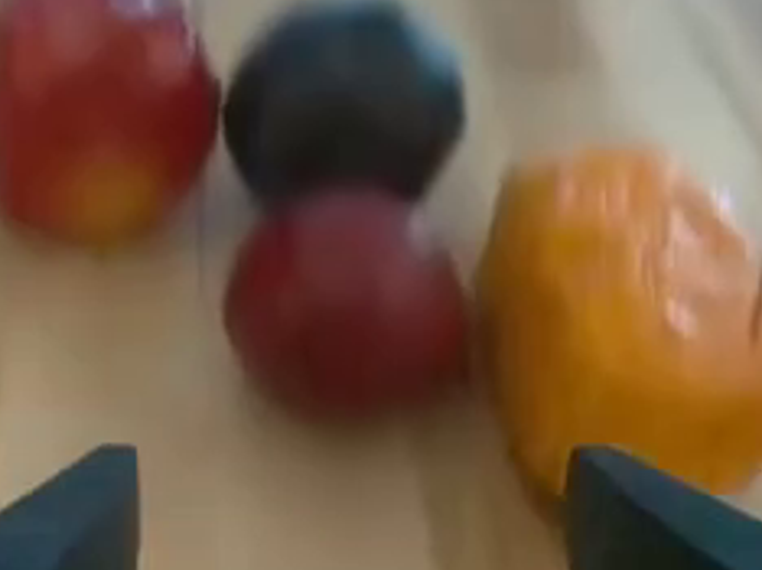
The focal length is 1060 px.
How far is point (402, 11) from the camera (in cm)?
24.8
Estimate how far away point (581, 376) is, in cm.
18.8
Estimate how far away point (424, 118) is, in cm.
23.9
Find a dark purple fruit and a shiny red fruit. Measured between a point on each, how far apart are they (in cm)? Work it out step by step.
Dark purple fruit: at (343, 102), depth: about 23.3 cm
Shiny red fruit: at (343, 294), depth: about 20.0 cm
Offset in the image plane: about 4.3 cm
Depth offset = 23.3 - 20.0 = 3.3 cm
Total distance = sqrt(offset in the image plane^2 + depth offset^2) = sqrt(4.3^2 + 3.3^2) = 5.4 cm
